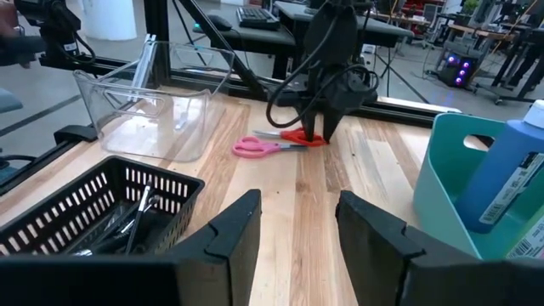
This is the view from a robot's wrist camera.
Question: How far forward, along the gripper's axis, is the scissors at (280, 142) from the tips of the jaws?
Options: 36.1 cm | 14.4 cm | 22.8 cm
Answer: 36.1 cm

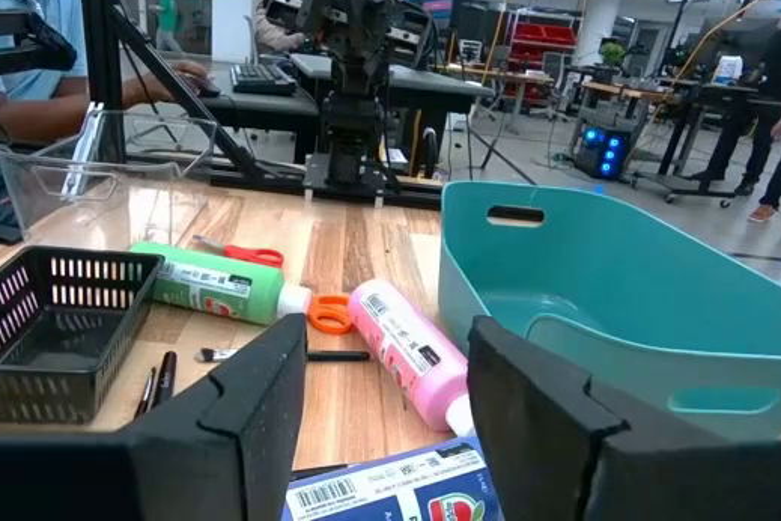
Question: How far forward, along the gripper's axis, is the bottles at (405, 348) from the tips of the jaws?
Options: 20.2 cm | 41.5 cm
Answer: 20.2 cm

